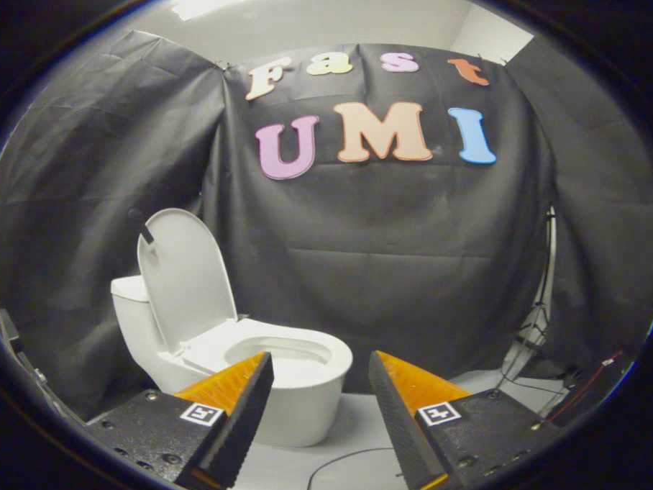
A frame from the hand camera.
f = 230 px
Using depth, how far is the surface at 165,170 from the black cloth wall @ 381,261?
(a) 487 millimeters (b) 1666 millimeters (c) 263 millimeters (d) 901 millimeters
d
How far into the scene is the black cloth wall @ 381,261, counting from the camera?
(a) 728 millimeters (b) 1143 millimeters (c) 2819 millimeters (d) 1795 millimeters
a
the depth at the surface at 440,169?
(a) 696 millimeters (b) 1493 millimeters (c) 324 millimeters (d) 151 millimeters
a
Which one is deeper in the image, the surface at 242,299 or the surface at 367,422?
(a) the surface at 367,422 (b) the surface at 242,299
b
The surface at 165,170 or the surface at 367,411: which one is farther away from the camera?
(a) the surface at 165,170 (b) the surface at 367,411
a
How much distance separates the camera from the surface at 369,182?
(a) 735 millimeters (b) 454 millimeters
a
From where this photo was taken, how far away is the surface at 460,211?
(a) 685 millimeters (b) 435 millimeters
a
